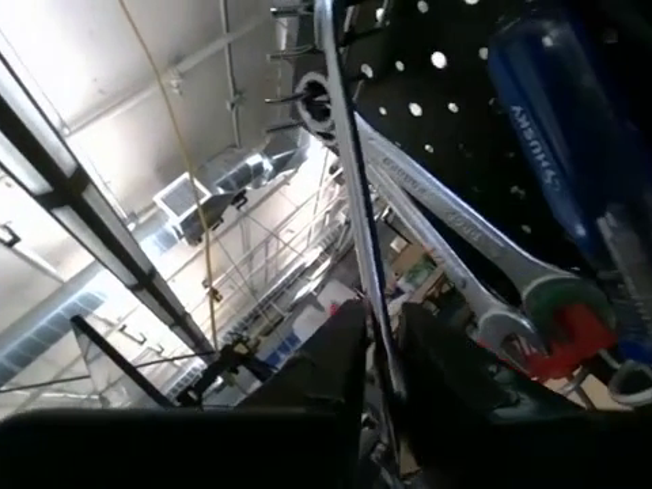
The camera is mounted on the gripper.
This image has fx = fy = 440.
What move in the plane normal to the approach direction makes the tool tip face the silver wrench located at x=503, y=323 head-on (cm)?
4.4 cm right, then 1.9 cm down
